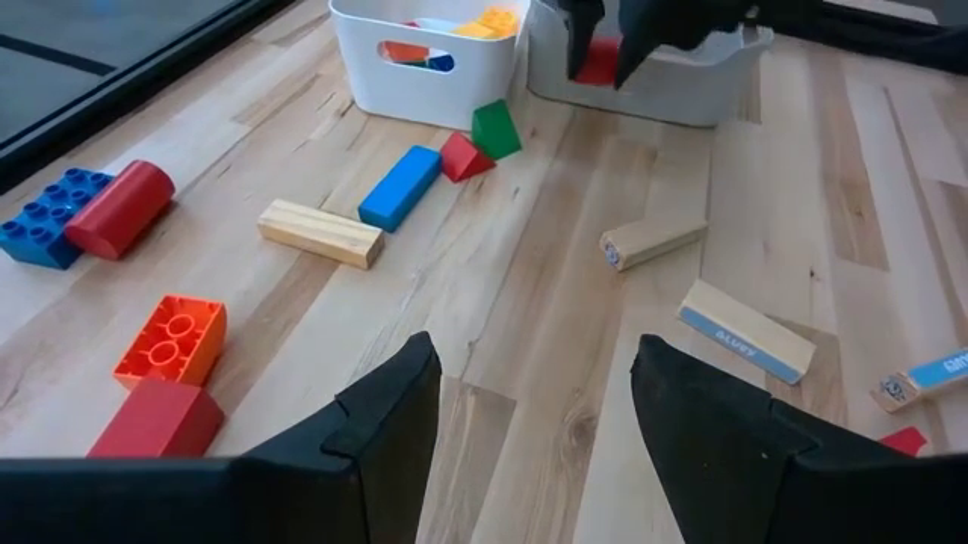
Operator: Suppose two copies of the orange block near (176, 348) slid sideways at the same speed in opposite directions. Which way, left or right, is the one that exits the photo first going?
Robot: left
Operator: Suppose the image is mirrored top-to-bottom; is the green block near (492, 126) then positioned lower in it than the orange block near (176, 348)?
Robot: yes
Operator: From the camera's view, which side of the orange block near (176, 348) faces away from the green block near (492, 126), left or right, so a sideways reach there won't hit the green block near (492, 126)?
Robot: left
